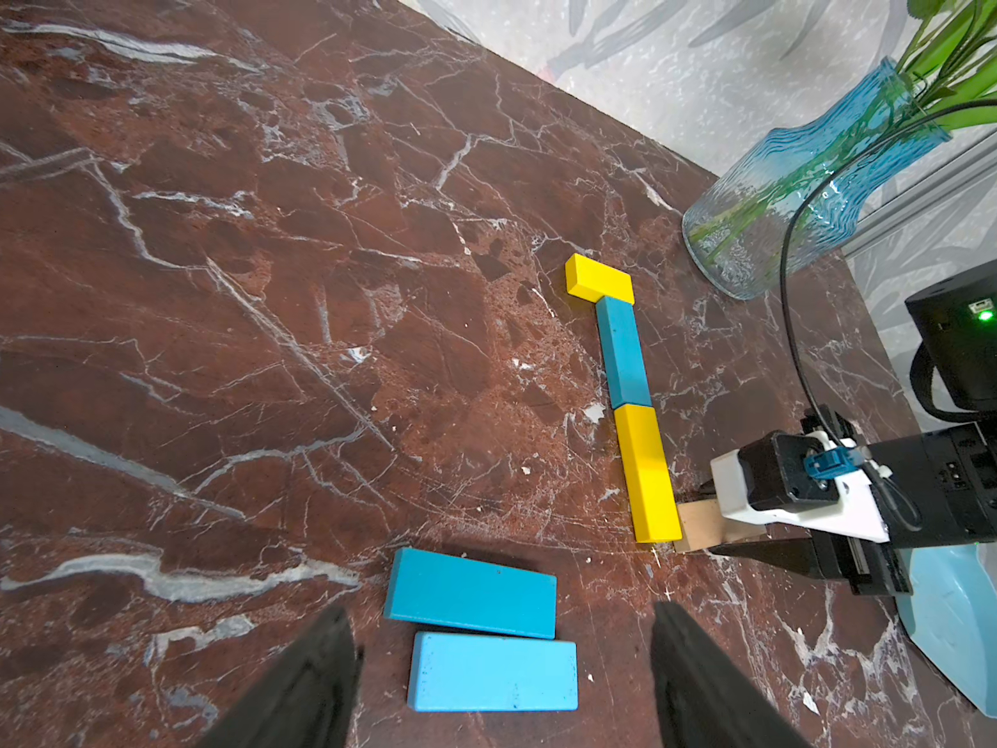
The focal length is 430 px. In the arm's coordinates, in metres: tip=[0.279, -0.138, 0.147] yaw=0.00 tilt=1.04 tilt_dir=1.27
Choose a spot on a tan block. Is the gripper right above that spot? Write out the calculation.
Tan block: pixel (698, 524)
Going straight down, the gripper lands at: (367, 628)
Gap right in the picture ≈ 0.213 m
Gap up in the picture ≈ 0.060 m
Picture right, in the arm's axes = (cos(yaw), sin(yaw)) = (cos(0.00), sin(0.00)) = (1.000, 0.000)
Picture up, in the arm's axes = (-sin(yaw), cos(yaw)) = (0.000, 1.000)
Move = gap right * picture right + gap up * picture up = 0.213 * (1.000, 0.000) + 0.060 * (0.000, 1.000) = (0.213, 0.060) m
New position = tip + move = (0.279, -0.138) + (0.213, 0.060) = (0.492, -0.078) m
Length of the move = sqrt(0.213^2 + 0.060^2) = 0.221 m
Lined up (within 0.02 m)? 0.221 >= 0.02, so no
